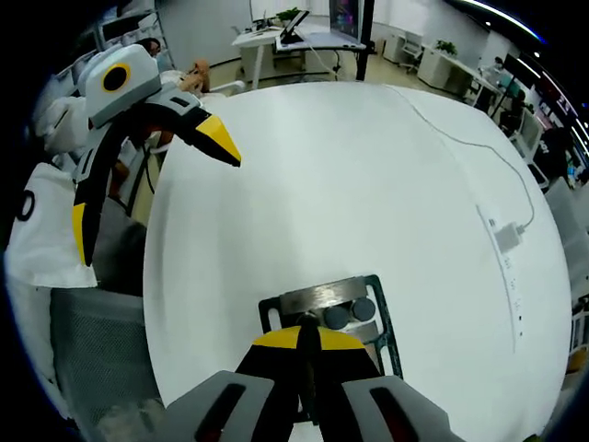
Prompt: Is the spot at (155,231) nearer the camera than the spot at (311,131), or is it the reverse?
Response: The spot at (155,231) is in front.

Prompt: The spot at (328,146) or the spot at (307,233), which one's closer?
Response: Closer: the spot at (307,233)

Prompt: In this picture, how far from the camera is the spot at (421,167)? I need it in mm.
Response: 282 mm.

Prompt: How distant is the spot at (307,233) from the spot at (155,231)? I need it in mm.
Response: My estimate is 237 mm.

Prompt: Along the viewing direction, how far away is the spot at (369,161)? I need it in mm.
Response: Somewhere near 282 mm.

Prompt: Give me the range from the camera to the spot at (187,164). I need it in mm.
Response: Estimated at 293 mm.

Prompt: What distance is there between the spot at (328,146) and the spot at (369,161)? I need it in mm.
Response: Approximately 71 mm.

